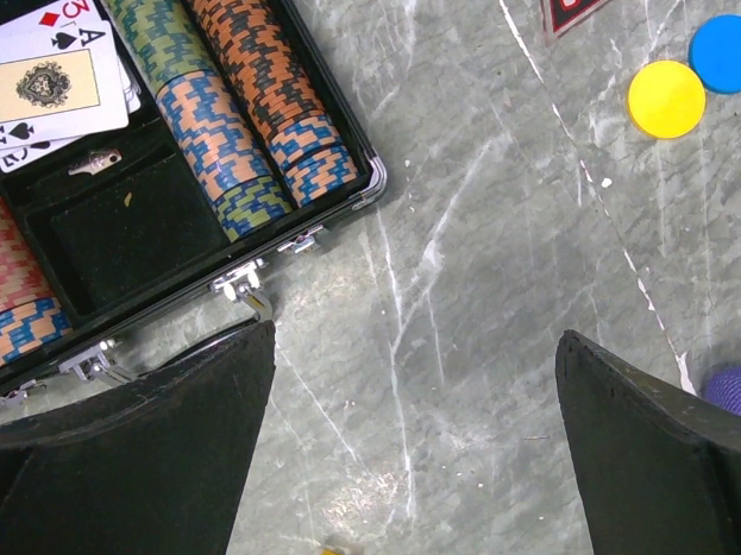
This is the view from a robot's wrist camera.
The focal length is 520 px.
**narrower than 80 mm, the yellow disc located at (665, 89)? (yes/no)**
yes

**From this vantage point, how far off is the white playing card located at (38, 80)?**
291 mm

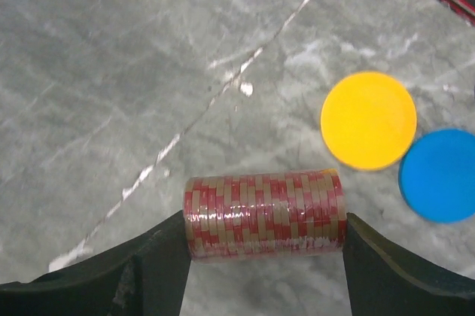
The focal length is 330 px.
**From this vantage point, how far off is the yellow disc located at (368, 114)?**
168 mm

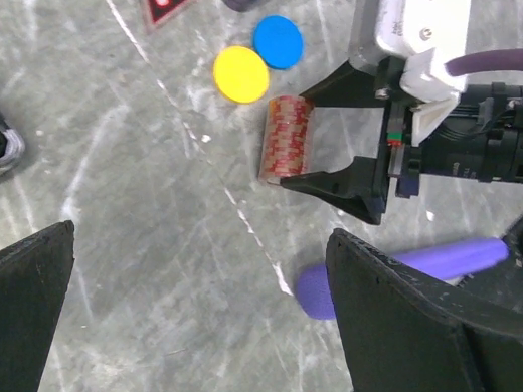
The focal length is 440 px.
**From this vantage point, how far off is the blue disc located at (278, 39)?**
390 mm

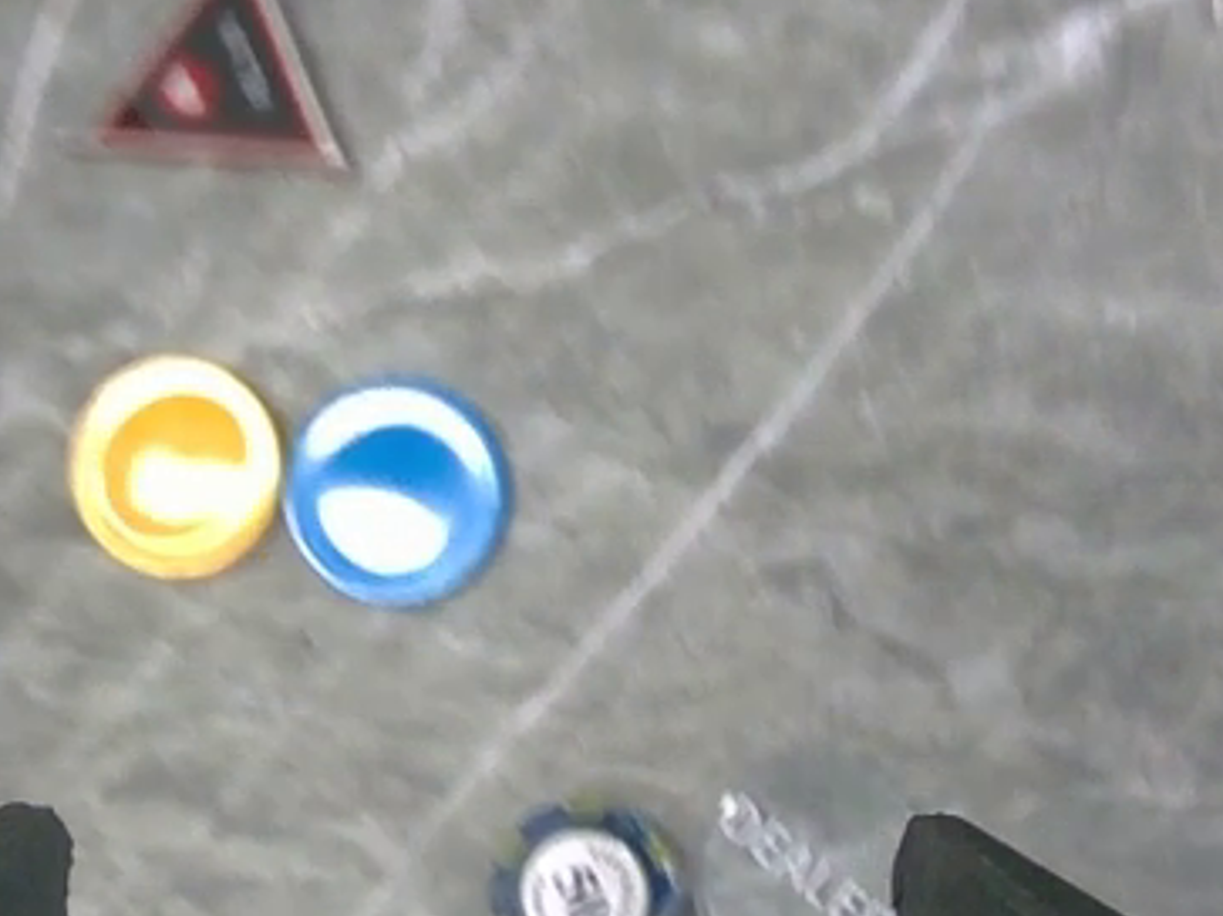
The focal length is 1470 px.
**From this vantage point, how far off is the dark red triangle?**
341 mm

